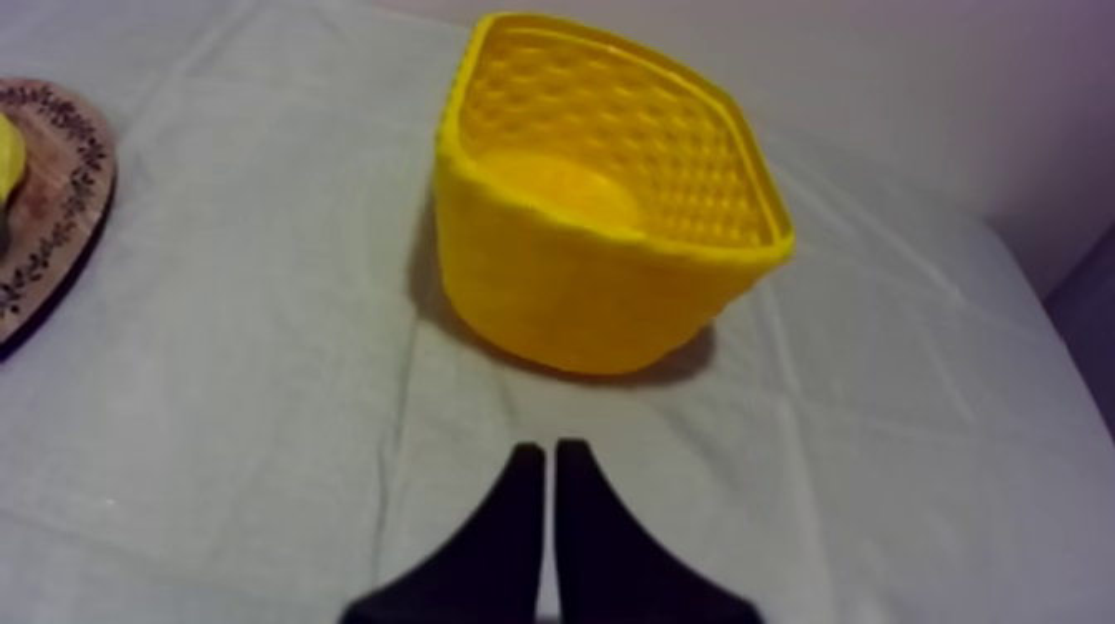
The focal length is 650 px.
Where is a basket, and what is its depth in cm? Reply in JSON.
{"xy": [589, 224], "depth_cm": 23.9}
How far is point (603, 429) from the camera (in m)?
0.312
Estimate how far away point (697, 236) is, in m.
0.376
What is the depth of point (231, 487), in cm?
22.9
